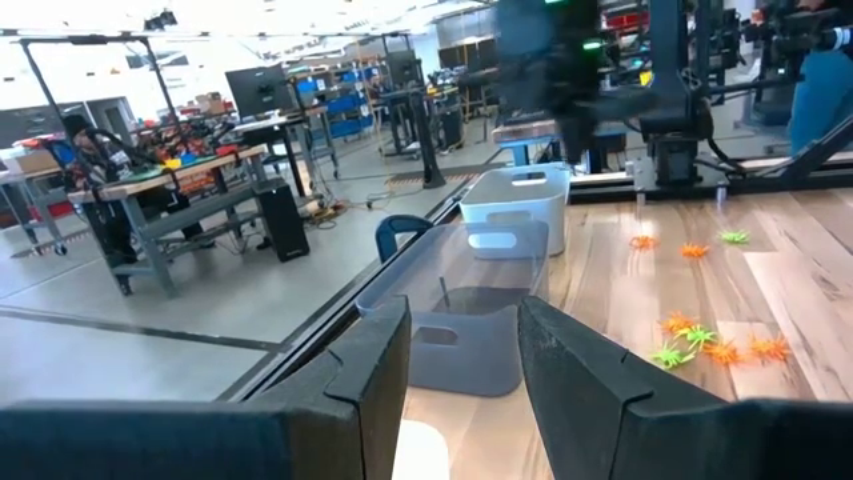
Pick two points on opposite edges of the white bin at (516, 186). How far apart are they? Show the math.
True span: about 14.3 cm
Opposite edges: (461, 201), (564, 210)
Span in the image = sqrt((564 - 461)^2 + (210 - 201)^2) = 103 px
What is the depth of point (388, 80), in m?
5.118
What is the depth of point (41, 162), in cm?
393.2
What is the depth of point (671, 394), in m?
0.061
